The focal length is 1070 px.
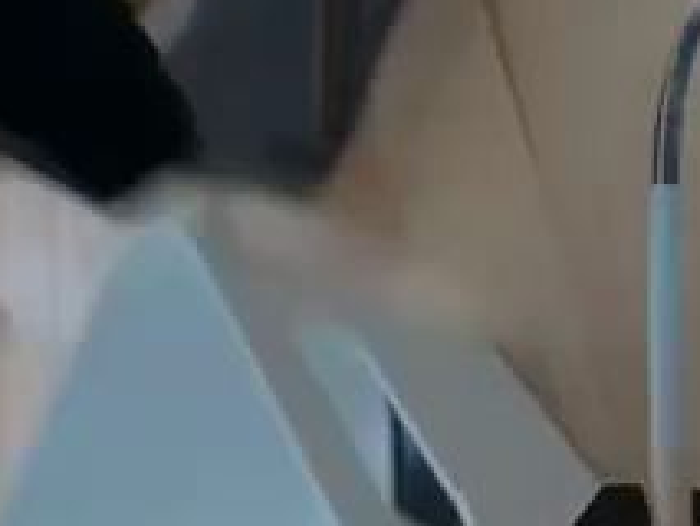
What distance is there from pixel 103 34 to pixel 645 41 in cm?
15.0

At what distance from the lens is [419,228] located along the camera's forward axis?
28.2cm

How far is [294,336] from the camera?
0.191m

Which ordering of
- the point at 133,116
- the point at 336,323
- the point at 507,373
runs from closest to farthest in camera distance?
the point at 133,116 < the point at 336,323 < the point at 507,373

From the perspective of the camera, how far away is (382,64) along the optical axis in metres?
0.313

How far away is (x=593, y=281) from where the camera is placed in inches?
8.99

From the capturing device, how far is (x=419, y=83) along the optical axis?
0.973ft

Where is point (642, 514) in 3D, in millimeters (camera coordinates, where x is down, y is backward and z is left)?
(23, -91, -26)

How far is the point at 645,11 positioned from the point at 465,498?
0.400 feet

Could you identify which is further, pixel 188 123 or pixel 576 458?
pixel 576 458

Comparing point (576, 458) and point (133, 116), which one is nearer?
point (133, 116)

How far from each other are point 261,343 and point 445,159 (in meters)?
0.116

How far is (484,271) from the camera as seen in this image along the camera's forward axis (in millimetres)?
258

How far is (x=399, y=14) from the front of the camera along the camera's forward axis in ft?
1.026

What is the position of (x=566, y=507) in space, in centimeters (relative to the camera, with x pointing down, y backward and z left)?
(4.5, -19.1, -4.0)

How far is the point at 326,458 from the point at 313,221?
168mm

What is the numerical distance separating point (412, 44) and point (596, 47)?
72 mm

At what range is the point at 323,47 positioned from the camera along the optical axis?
1.010 feet

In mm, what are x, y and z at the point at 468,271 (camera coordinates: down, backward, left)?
(2, -264, -30)

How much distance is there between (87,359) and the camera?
0.238 m

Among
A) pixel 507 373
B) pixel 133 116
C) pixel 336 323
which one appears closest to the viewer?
pixel 133 116

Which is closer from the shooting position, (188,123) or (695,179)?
(188,123)
